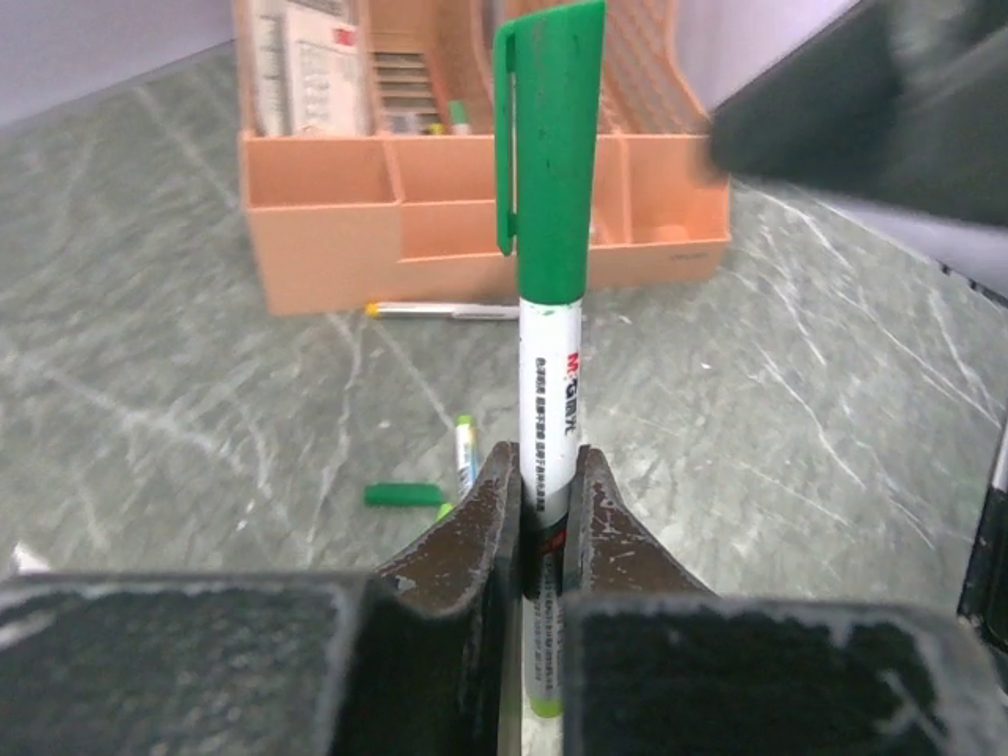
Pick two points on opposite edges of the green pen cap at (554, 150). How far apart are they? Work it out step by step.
Real span ≈ 1.4 cm
Opposite edges: (497, 147), (594, 153)
Span in pixels = √((594 − 497)² + (153 − 147)²) = 97 px
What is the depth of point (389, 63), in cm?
61.5
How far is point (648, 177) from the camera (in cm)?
51.1
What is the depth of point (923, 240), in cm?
65.5
